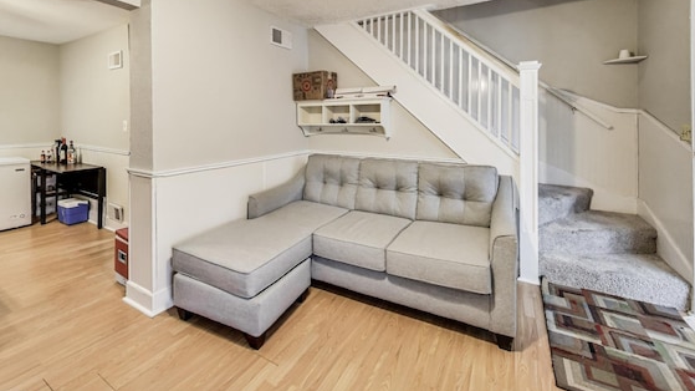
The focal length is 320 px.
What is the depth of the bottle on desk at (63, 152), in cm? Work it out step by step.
Opposite edges: (63, 136), (63, 164)
True span ≈ 36.9 cm
Apparent span = 164 - 136 = 28 px
Depth = focal length * true span / apparent span = 320 * 36.9 / 28 = 421.7 cm
